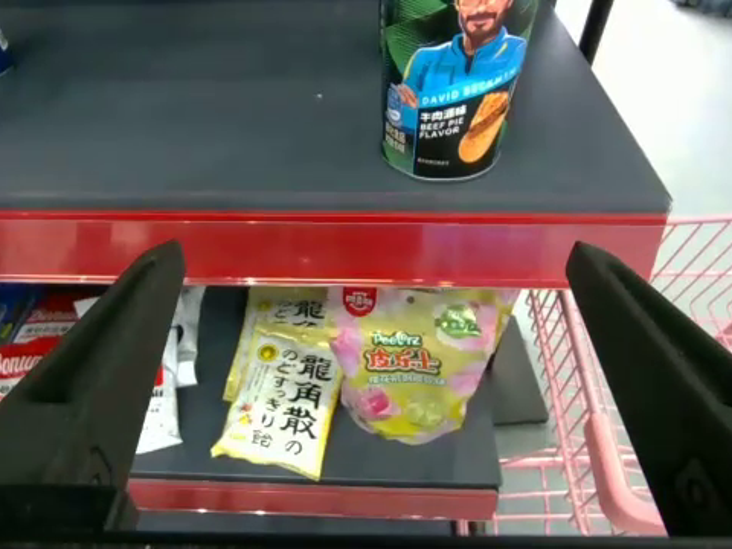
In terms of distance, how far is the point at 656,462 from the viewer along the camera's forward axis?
92 mm

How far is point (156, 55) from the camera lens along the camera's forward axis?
1.208 feet

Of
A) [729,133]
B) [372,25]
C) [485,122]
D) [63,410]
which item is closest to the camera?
[63,410]

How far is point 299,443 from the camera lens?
56.9cm

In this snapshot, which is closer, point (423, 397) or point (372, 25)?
point (372, 25)

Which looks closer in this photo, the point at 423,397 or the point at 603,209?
the point at 603,209

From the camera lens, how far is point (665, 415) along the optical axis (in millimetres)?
90

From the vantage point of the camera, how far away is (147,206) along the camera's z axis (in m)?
0.25

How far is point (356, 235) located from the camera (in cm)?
25.2

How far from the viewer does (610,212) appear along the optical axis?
0.25 m

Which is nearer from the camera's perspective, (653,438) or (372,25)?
(653,438)

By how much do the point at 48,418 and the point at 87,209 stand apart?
21.3cm

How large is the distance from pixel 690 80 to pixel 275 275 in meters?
2.65

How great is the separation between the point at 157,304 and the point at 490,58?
176mm

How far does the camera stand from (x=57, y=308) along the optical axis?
69.4 centimetres

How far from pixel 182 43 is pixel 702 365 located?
16.09 inches

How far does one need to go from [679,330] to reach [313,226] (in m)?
0.18

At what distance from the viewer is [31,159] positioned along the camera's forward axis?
0.894 feet

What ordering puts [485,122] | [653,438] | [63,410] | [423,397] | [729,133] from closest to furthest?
[63,410] → [653,438] → [485,122] → [423,397] → [729,133]

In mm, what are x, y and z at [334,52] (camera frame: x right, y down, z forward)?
(-24, -165, 370)

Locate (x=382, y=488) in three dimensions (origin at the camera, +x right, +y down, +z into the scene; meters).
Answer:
(0.016, 0.241, 0.562)

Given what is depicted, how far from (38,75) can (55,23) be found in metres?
0.11

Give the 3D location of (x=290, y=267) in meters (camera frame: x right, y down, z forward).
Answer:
(-0.040, -0.003, 0.258)
